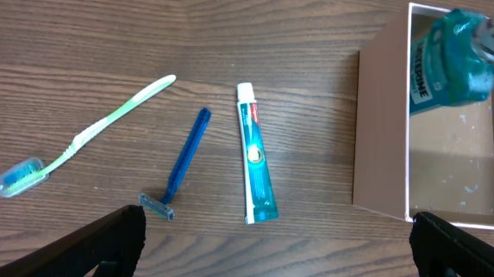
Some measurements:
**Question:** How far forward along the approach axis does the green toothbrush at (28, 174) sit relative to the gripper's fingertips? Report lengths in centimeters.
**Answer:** 14.0 cm

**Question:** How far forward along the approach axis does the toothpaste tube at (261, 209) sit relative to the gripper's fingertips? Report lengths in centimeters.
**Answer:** 14.5 cm

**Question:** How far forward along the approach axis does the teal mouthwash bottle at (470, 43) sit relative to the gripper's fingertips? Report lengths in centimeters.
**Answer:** 12.9 cm

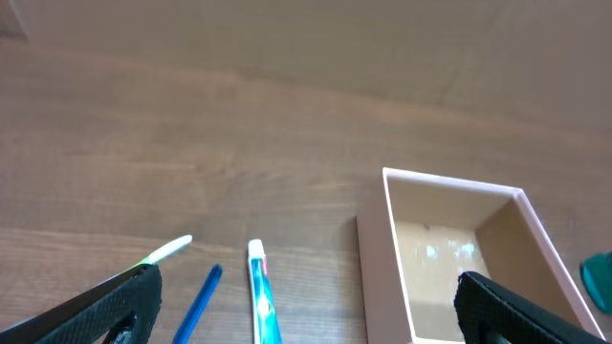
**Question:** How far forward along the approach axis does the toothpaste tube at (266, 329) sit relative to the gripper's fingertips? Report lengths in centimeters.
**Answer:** 13.7 cm

